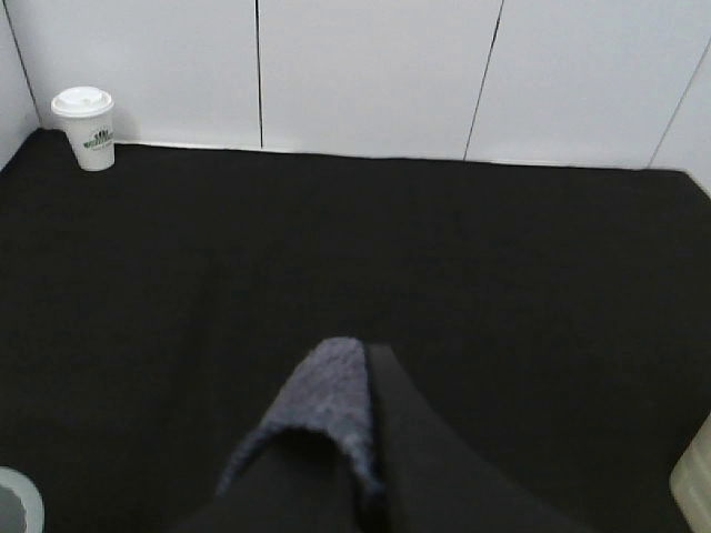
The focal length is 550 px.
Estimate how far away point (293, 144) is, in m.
1.08
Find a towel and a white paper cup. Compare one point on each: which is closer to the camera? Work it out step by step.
Towel: pixel (328, 401), depth ≈ 9.2 cm
White paper cup: pixel (88, 127), depth ≈ 90.7 cm
Comparison: 9.2 < 90.7
Closer to the camera: towel
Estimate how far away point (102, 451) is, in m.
0.56
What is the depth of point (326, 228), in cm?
88.4
